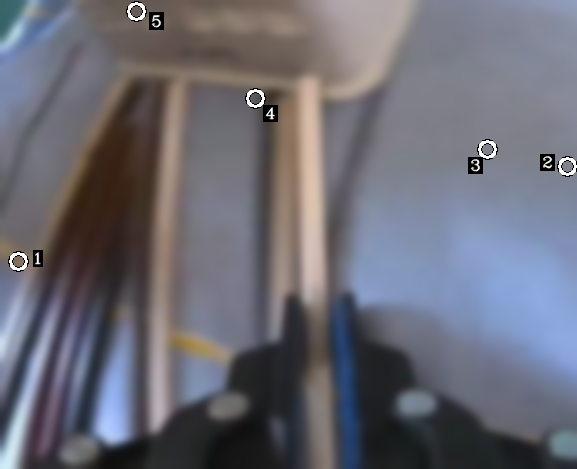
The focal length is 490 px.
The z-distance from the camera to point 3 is 5.3 in.
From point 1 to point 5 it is 4.5 in.
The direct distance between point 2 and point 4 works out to 4.4 in.
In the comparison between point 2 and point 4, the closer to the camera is point 2.
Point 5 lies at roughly 6.3 in from the camera.
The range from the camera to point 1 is 7.3 in.
